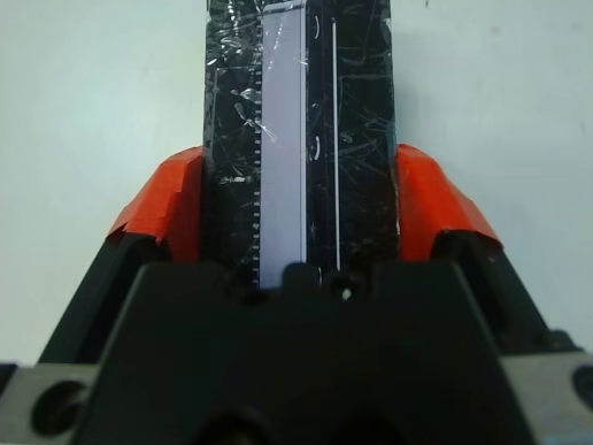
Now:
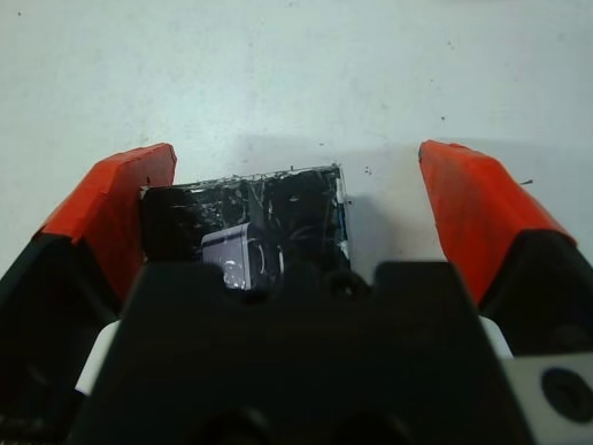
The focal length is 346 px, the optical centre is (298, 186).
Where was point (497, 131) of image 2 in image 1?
[454, 25]
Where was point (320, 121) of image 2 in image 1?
hidden
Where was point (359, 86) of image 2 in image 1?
out of view
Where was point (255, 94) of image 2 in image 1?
out of view
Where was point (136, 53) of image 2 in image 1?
out of view
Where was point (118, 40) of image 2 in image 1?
out of view
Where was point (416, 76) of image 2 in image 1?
out of view
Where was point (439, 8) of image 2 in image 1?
out of view
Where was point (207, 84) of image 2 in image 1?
out of view
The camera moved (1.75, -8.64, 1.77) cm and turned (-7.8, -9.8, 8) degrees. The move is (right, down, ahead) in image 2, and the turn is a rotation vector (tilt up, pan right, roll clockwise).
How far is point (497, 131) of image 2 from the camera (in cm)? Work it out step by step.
Match in image 1: (454, 25)
Lens distortion: small
Corrected for the turn = (454, 25) rotated by (7.8, 9.8, -8) degrees = (517, -86)
Disparity in y = -86 - 131 = -217 px
Pixels from centre = -86 - 186 = -272 px
Depth = (focal length * move down - pixels from centre * move ahead) / disparity = (346 * (-8.64) - (-272) * 1.77) / (-217) = (-2989.44 - (-481.44)) / (-217) = -2508 / (-217) = 11.6 cm
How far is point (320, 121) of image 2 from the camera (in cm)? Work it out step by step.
Match in image 1: hidden, so can't triangulate
Depth ≈ 13.3 cm
